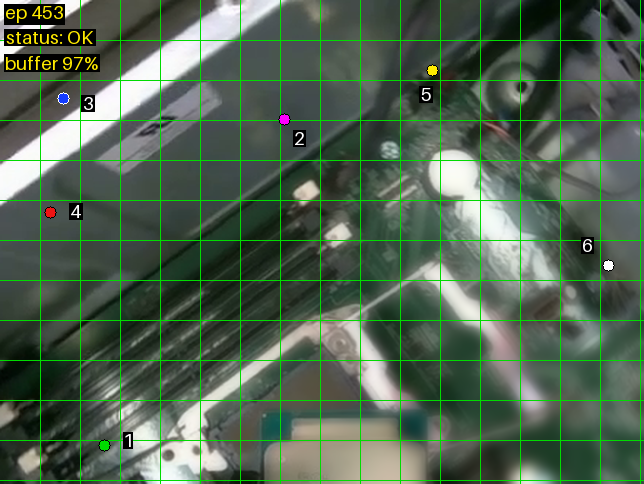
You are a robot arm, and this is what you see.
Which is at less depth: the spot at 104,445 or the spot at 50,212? The spot at 50,212
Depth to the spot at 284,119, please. Roughly 7.3 inches
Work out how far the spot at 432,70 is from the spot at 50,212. Roughly 6.4 inches
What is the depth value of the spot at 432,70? Roughly 9.4 inches
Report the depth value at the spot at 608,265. Roughly 9.7 inches
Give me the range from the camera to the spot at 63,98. Roughly 3.6 inches
